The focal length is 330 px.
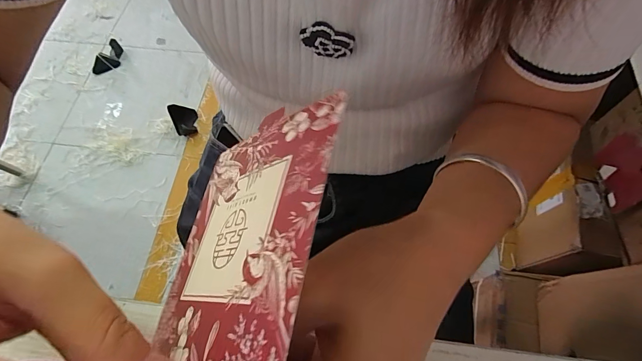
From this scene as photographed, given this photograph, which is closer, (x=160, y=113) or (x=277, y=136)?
(x=277, y=136)

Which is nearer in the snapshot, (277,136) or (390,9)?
(277,136)

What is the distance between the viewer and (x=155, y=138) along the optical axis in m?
1.088

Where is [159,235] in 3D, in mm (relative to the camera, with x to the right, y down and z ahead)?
(-469, 158, 952)

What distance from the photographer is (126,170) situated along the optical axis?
1055 millimetres

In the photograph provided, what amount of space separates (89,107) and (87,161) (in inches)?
8.72

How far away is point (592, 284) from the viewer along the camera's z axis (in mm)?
479

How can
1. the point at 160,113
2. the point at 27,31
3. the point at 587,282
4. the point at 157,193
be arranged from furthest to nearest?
the point at 160,113 → the point at 157,193 → the point at 587,282 → the point at 27,31

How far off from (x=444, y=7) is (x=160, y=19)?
1.530 metres

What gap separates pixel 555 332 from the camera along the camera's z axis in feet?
1.677

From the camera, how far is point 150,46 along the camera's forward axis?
131.3cm

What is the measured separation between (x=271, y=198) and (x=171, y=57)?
1363 mm

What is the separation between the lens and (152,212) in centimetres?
98.9

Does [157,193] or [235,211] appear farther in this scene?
[157,193]

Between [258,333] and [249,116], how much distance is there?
252mm

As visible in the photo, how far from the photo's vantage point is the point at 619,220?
634 mm

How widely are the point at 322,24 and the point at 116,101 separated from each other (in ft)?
3.970

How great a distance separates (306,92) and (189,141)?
0.923 metres

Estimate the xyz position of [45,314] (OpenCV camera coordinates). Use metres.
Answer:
(-0.079, 0.038, 0.094)

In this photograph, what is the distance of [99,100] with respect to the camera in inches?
46.71

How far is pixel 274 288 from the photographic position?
96 mm

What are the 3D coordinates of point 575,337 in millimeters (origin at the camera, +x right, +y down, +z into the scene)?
(369, 228, 477)

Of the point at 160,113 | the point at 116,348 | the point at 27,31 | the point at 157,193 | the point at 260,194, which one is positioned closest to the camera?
the point at 116,348
